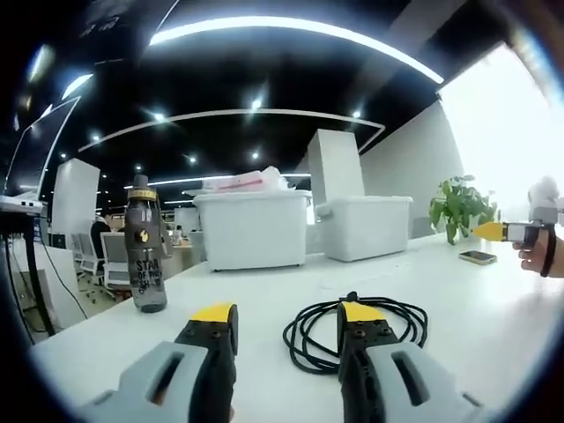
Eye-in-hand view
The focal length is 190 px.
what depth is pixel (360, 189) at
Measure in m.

2.971 metres

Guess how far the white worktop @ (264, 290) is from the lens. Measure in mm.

402 millimetres

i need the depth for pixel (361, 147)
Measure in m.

3.988 metres

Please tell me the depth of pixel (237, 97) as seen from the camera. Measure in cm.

230.9 centimetres

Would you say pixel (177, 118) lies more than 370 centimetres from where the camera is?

no

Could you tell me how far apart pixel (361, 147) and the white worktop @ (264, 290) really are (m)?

4.388 metres

